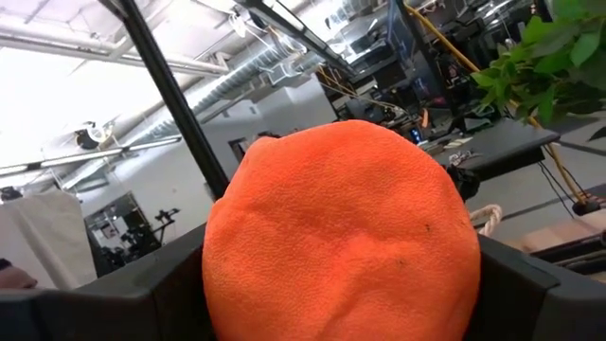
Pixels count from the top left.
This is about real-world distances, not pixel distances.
point (253, 95) ↔ point (503, 93) distance = 15.4 feet
excess range of point (340, 75) relative to point (320, 147) = 15.1 feet
point (44, 206) camera distance = 6.0 feet
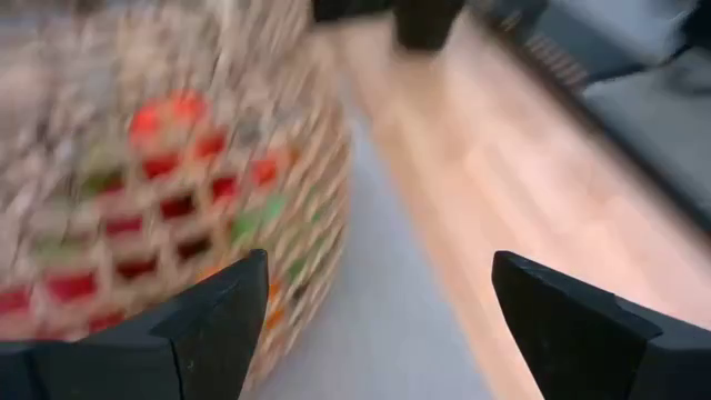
point (611, 206) ↔ point (593, 373) distance = 1.2 feet
point (588, 118) camera distance = 1.4 feet
